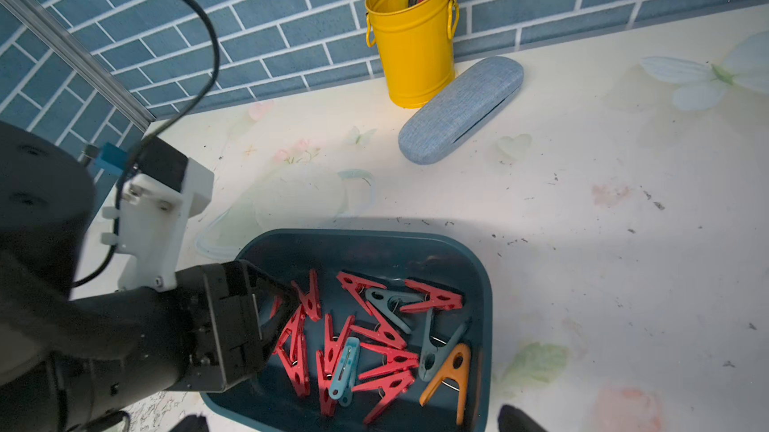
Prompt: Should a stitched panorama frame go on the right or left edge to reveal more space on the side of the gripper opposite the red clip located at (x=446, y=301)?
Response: left

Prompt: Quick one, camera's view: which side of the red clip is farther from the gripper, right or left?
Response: right

